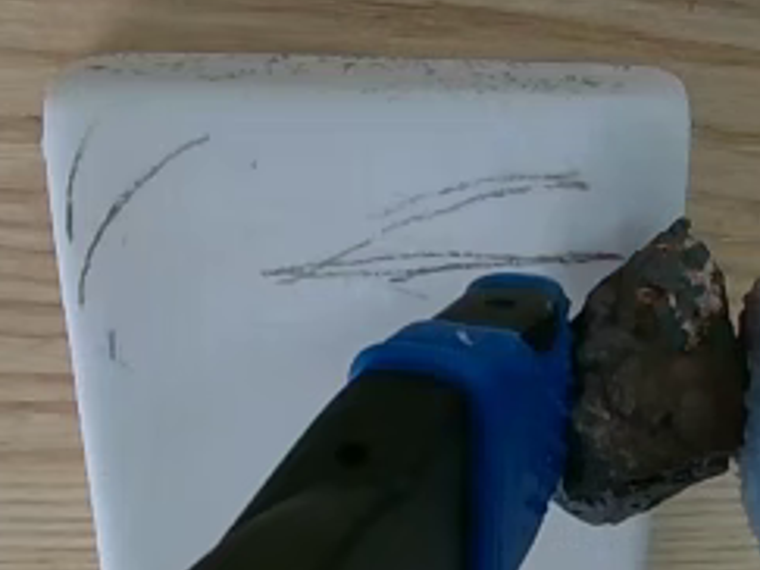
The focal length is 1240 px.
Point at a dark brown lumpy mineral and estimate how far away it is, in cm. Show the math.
Position in the image: (652, 371)
Endpoints: (578, 365), (743, 383)
Size in pixels = √((743 − 578)² + (383 − 365)²) = 166 px
Physical size ≈ 1.9 cm
Depth = focal length × physical size / size in pixels = 1240 × 1.9 / 166 = 14.2 cm
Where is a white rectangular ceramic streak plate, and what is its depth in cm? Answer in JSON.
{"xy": [236, 399], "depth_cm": 12.2}
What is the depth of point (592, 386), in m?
0.14
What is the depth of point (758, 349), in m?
0.14
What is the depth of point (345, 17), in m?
0.12
